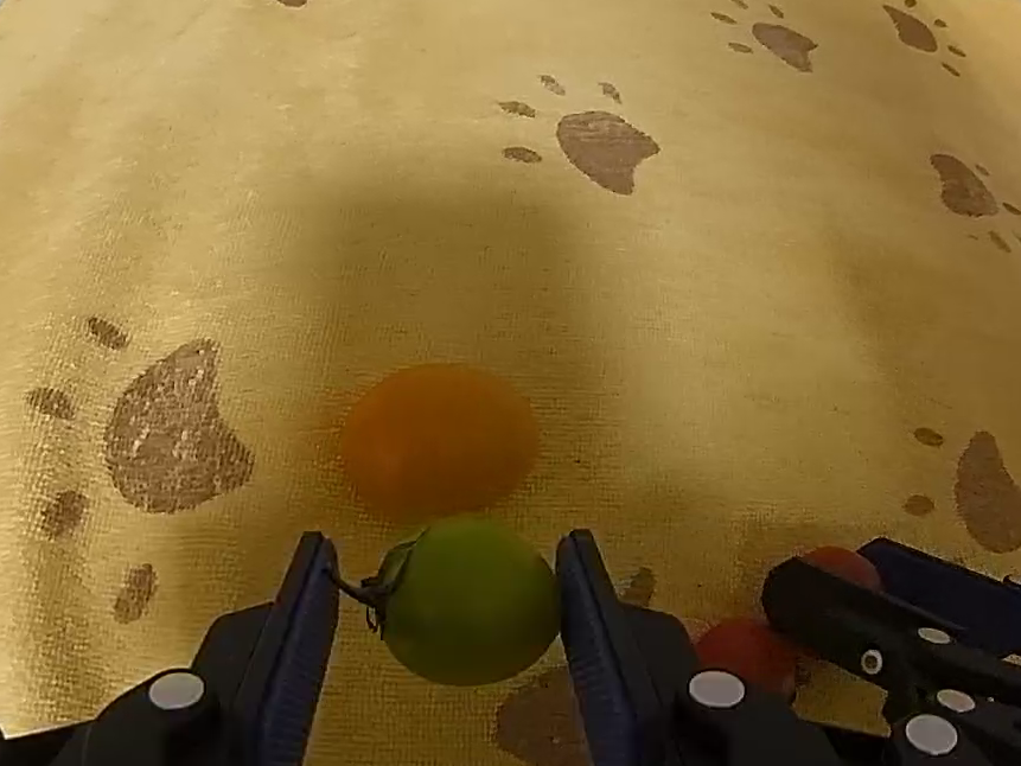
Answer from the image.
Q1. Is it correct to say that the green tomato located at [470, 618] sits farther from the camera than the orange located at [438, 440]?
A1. No

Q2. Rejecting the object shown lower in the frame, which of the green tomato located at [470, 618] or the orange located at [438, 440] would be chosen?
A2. The orange

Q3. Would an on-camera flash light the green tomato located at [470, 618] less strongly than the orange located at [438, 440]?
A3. No

